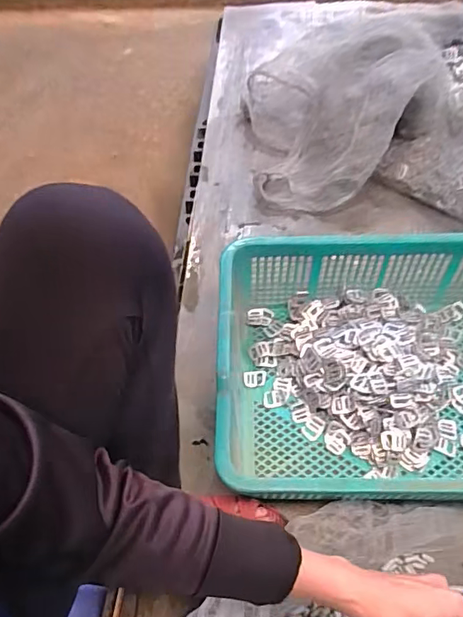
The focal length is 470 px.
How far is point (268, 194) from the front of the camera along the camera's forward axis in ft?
3.153

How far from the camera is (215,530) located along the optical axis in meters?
0.313

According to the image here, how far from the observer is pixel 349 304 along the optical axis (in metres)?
0.746

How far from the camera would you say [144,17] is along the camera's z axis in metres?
1.726

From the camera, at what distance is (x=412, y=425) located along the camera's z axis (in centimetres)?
60.9

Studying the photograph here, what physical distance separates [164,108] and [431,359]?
40.16 inches

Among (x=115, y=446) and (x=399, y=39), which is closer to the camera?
(x=115, y=446)

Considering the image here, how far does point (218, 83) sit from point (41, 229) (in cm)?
98.6

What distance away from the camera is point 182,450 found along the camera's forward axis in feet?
2.097

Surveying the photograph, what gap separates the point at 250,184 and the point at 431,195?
1.078 ft

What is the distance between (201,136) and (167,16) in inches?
32.91

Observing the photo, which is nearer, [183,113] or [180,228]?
[180,228]

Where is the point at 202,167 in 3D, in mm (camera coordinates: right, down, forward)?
(-57, -249, 1024)

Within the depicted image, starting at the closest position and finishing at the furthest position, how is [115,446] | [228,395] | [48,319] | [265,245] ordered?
1. [48,319]
2. [115,446]
3. [228,395]
4. [265,245]

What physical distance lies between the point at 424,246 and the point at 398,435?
0.273m

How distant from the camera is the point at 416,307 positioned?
77.2cm

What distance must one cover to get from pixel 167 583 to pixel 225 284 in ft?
1.427

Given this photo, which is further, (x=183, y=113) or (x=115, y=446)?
(x=183, y=113)

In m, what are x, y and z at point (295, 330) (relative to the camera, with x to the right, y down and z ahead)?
(0.098, 0.044, 0.736)

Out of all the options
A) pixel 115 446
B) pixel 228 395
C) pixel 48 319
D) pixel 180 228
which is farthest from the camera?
pixel 180 228

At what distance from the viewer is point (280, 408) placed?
66.5cm

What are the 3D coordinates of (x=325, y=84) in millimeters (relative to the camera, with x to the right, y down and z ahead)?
(178, -392, 1045)

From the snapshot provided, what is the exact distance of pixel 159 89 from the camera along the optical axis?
1451mm
